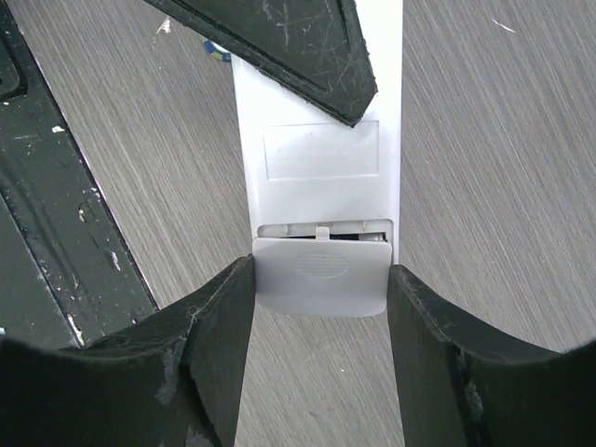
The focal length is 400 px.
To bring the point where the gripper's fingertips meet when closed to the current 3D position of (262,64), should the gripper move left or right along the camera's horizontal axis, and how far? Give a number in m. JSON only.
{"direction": "left", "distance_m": 0.019}

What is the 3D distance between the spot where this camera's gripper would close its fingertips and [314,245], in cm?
1.3

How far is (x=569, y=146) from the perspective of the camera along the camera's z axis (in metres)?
0.35

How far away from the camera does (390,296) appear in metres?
0.14

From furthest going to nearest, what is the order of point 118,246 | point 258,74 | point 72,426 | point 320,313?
point 118,246 > point 320,313 > point 258,74 > point 72,426

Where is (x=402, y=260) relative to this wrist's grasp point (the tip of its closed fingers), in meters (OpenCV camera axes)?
(0.081, 0.014, 0.188)

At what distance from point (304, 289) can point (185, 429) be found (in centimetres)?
7.6

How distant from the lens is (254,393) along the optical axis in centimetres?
32.5

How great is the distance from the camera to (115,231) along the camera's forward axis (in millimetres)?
320

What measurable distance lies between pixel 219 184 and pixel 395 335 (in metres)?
0.23

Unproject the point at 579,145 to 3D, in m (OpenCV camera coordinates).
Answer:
(0.263, -0.073, 0.353)

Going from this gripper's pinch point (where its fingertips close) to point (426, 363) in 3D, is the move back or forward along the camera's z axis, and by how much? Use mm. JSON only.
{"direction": "back", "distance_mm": 62}

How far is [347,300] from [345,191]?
4.1 centimetres

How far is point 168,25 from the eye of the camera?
327 millimetres

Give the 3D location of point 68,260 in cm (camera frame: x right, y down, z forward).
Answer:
(-17.2, 2.8, 31.5)

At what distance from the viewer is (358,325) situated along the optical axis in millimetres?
333

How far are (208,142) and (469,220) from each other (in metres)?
0.23

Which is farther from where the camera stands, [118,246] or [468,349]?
[118,246]

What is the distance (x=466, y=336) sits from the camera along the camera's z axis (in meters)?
0.08

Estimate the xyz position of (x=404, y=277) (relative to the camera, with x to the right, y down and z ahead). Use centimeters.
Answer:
(3.3, 1.7, 12.0)

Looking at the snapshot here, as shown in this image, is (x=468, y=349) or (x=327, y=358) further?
(x=327, y=358)

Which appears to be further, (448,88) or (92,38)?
(448,88)

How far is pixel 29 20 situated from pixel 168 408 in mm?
359

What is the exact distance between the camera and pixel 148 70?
0.33 metres

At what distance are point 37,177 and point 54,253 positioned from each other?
2.31 inches

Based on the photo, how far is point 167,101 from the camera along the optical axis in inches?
12.81

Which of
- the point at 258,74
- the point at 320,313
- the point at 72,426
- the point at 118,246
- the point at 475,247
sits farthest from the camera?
the point at 475,247
